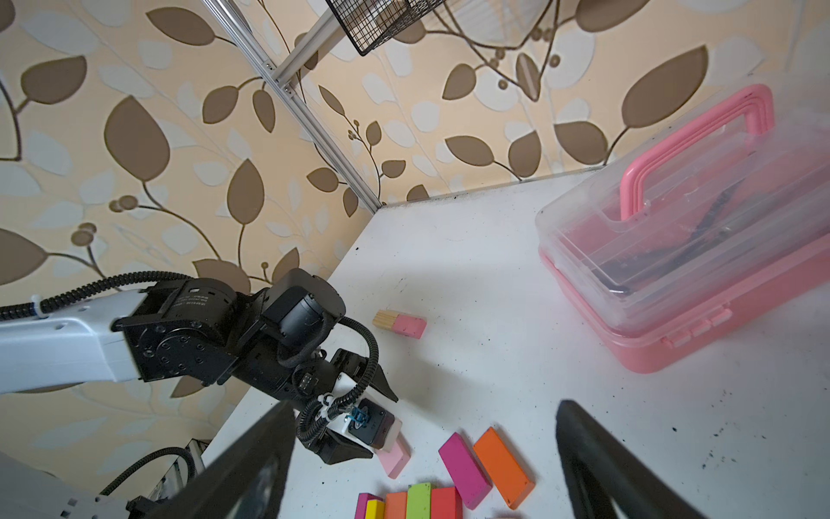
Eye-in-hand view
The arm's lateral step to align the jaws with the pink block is 2 centimeters left.
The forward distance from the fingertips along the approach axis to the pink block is 33 centimeters.
